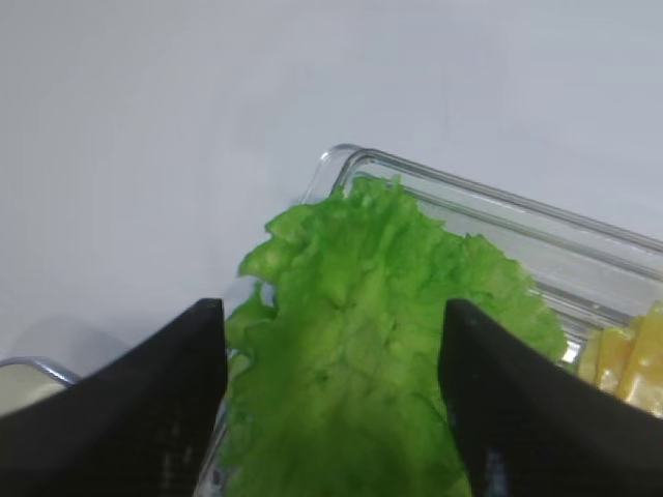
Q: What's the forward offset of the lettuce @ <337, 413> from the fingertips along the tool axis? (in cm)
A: About 3.2 centimeters.
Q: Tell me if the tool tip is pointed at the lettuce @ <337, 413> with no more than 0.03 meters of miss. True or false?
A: False.
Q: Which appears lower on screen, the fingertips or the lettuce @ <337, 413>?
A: The lettuce @ <337, 413>.
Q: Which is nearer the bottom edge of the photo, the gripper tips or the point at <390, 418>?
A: The point at <390, 418>.
